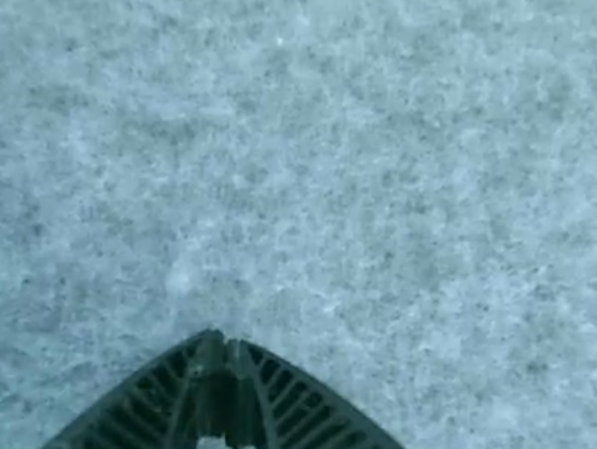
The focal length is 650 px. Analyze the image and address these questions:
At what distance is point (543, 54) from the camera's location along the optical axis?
14.0cm

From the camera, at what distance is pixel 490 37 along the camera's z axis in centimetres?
14.0

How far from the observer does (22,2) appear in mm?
134

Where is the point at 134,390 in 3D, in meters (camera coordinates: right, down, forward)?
(-0.026, 0.026, 0.102)

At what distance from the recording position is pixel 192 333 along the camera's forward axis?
5.04 inches

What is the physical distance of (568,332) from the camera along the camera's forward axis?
0.134 meters

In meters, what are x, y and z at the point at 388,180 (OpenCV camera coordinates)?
(0.018, -0.009, 0.135)

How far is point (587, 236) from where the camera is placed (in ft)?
0.448

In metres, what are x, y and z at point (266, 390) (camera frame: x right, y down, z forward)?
(-0.005, 0.027, 0.105)

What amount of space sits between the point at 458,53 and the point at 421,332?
59mm

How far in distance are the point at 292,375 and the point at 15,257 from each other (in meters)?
0.061

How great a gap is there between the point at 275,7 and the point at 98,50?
38 mm

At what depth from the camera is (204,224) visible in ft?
0.430

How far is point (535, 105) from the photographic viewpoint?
0.139 metres

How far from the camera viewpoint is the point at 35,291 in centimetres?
12.7

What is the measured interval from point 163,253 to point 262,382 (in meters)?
0.037

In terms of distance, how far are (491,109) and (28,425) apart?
11.2 cm

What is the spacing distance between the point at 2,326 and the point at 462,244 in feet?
0.304
